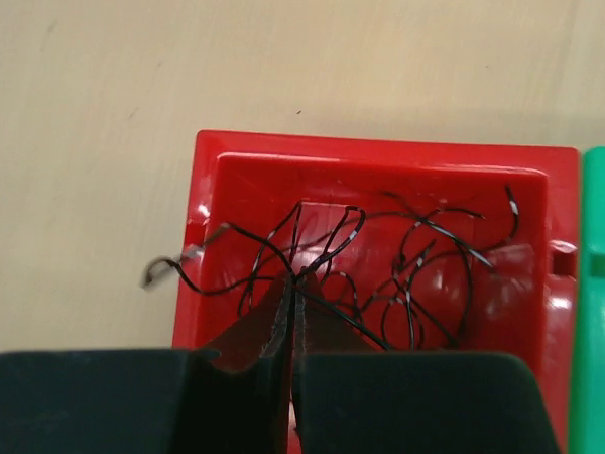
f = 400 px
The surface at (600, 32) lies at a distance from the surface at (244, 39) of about 7.2 inches.
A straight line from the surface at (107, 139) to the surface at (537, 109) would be 9.0 inches long.
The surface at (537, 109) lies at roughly 7.6 inches from the camera.
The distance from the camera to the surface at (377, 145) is 4.9 inches.
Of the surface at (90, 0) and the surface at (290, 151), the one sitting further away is the surface at (90, 0).
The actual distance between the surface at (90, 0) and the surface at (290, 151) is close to 7.8 inches.
